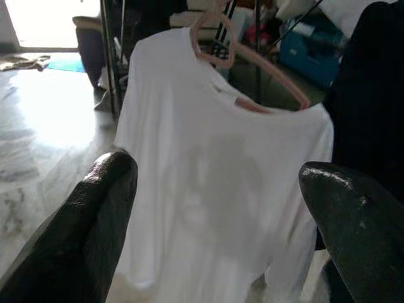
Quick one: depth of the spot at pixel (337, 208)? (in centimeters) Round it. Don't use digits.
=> Eight centimetres
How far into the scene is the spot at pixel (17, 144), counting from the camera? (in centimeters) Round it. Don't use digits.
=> One hundred twenty centimetres
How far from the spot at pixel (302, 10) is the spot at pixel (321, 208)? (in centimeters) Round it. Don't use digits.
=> One hundred eighteen centimetres
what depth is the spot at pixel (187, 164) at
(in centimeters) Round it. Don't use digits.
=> Forty-four centimetres
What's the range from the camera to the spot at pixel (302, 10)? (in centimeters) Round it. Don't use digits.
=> One hundred five centimetres
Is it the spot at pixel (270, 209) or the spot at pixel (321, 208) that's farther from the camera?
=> The spot at pixel (270, 209)
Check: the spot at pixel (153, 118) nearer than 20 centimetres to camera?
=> No
